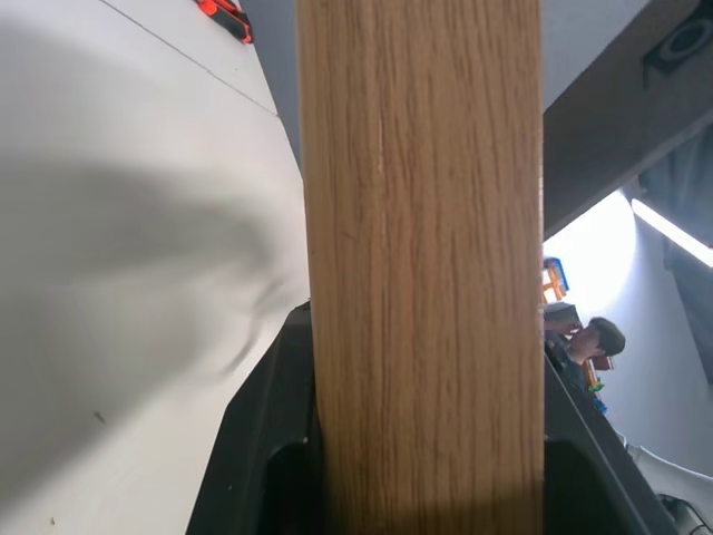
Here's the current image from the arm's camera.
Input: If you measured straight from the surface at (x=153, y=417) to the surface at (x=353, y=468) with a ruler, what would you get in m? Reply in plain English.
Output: Straight-line distance, the surface at (x=153, y=417) to the surface at (x=353, y=468): 0.179 m.
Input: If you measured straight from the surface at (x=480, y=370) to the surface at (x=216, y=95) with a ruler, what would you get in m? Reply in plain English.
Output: Straight-line distance, the surface at (x=480, y=370) to the surface at (x=216, y=95): 0.450 m.
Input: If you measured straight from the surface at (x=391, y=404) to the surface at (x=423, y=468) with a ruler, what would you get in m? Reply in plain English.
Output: Straight-line distance, the surface at (x=391, y=404) to the surface at (x=423, y=468): 0.010 m.
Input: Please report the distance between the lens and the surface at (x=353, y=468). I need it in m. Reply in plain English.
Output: Judging by eye, the surface at (x=353, y=468) is 0.057 m from the camera.
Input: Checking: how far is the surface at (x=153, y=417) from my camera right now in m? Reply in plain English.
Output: Relative to the camera, the surface at (x=153, y=417) sits at a depth of 0.203 m.
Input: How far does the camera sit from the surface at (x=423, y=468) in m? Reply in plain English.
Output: The depth of the surface at (x=423, y=468) is 0.057 m.
